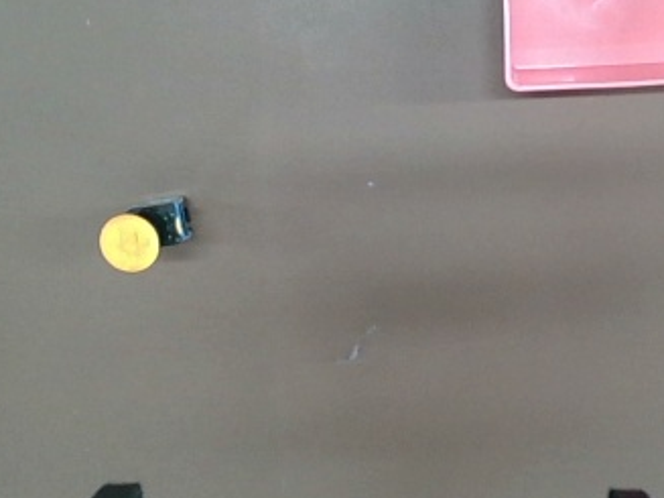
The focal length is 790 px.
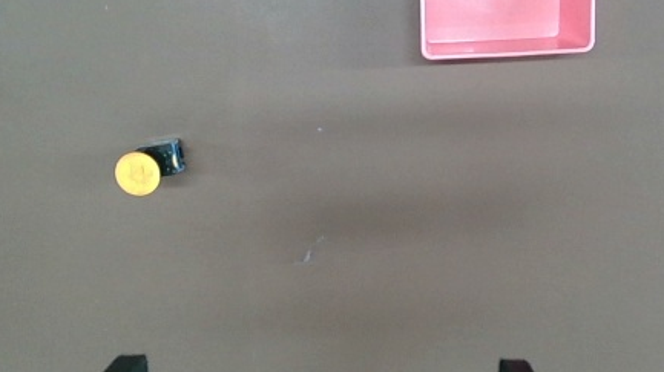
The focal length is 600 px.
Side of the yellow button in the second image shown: left.
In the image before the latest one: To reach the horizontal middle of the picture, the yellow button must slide right.
